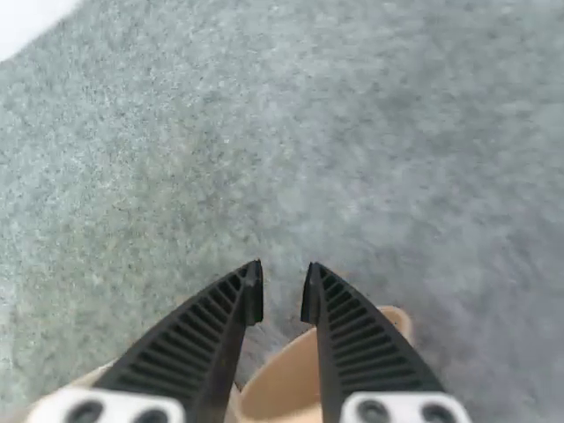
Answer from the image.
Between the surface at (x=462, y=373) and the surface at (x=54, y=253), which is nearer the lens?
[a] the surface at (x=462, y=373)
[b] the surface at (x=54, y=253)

[a]

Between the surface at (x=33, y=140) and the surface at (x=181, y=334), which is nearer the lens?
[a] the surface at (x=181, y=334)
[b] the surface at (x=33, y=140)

[a]

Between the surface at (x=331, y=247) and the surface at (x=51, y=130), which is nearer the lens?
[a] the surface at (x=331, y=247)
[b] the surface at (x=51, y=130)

[a]

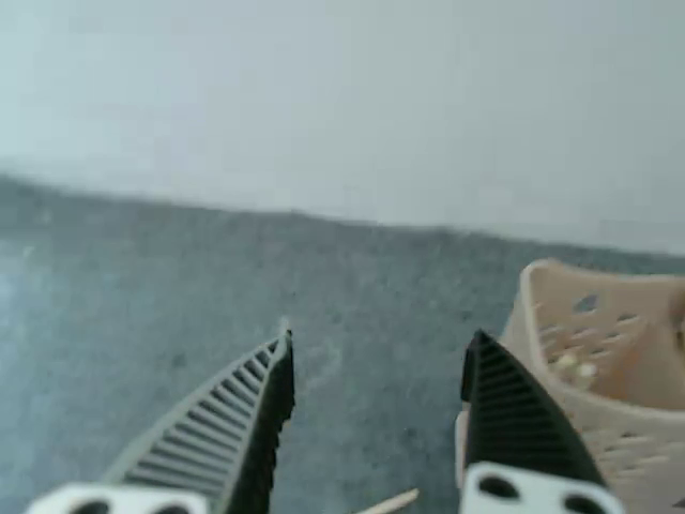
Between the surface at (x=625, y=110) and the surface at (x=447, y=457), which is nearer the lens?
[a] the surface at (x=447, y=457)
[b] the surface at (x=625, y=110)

[a]

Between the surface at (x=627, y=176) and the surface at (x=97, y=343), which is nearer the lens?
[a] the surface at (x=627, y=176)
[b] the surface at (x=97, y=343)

[b]

